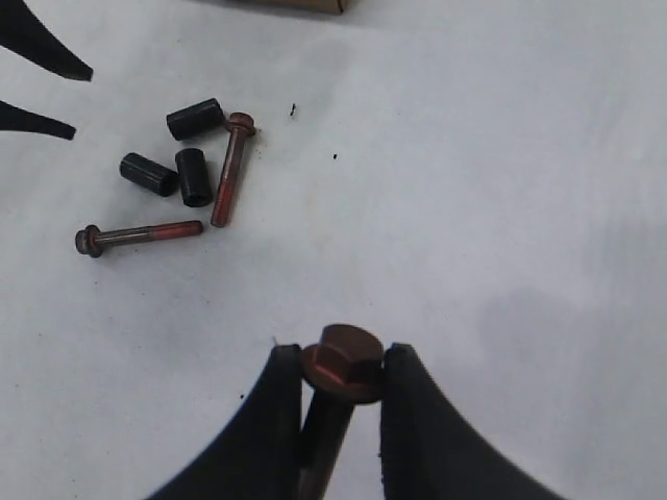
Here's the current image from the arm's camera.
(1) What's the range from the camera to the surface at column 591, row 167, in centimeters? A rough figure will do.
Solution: Around 29 cm
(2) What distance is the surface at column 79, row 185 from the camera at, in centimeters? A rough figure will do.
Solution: Around 34 cm
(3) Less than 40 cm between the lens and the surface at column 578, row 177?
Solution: Yes
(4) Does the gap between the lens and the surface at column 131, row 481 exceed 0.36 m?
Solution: No
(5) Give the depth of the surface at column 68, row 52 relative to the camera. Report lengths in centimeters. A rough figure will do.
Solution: Around 23 cm
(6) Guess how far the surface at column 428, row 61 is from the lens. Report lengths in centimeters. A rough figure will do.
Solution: Around 33 cm
